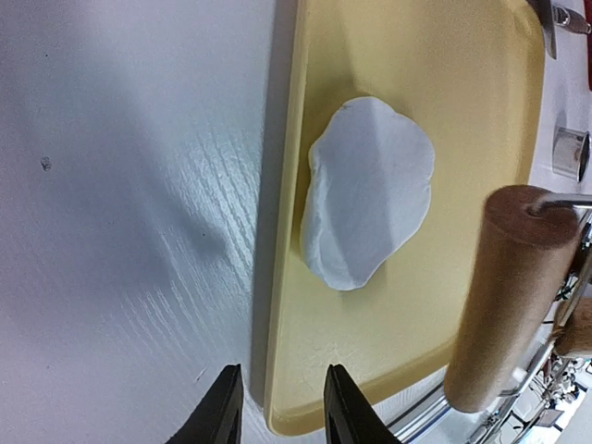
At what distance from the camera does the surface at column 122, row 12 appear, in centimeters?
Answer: 8 cm
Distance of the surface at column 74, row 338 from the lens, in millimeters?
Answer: 105 mm
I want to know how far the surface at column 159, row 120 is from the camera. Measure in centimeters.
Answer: 10 cm
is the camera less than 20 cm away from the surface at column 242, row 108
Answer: yes
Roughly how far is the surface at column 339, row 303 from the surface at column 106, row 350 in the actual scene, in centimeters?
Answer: 12 cm
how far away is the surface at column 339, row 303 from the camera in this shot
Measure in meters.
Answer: 0.16 m
